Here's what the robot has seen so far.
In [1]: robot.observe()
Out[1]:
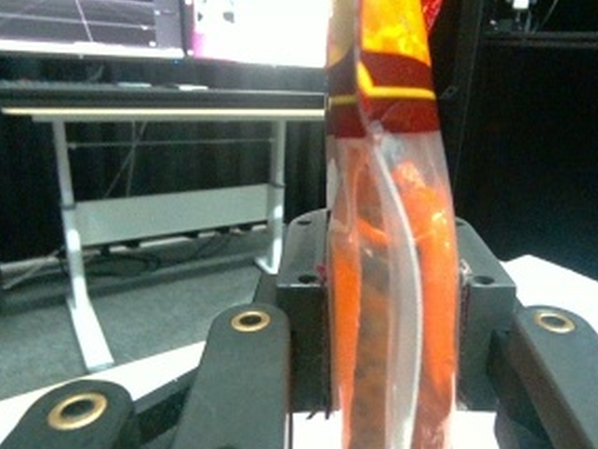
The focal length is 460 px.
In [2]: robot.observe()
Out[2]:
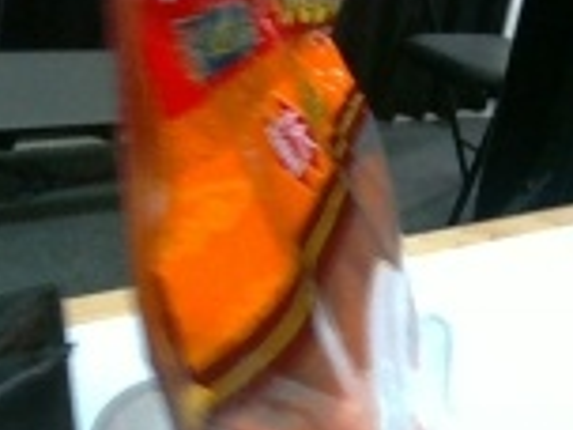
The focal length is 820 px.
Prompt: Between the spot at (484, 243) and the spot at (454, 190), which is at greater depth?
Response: spot at (454, 190)

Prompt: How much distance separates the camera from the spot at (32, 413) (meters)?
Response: 0.08

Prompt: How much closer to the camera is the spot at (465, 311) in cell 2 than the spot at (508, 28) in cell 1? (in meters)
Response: 0.90

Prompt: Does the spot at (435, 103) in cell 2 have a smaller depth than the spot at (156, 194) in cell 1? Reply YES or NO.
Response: NO

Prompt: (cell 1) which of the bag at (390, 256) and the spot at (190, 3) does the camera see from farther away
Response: spot at (190, 3)

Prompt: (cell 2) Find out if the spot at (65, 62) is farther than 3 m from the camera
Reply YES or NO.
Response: NO

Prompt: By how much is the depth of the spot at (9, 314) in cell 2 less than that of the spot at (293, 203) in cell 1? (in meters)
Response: 2.43

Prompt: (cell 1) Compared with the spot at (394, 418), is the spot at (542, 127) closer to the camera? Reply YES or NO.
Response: NO

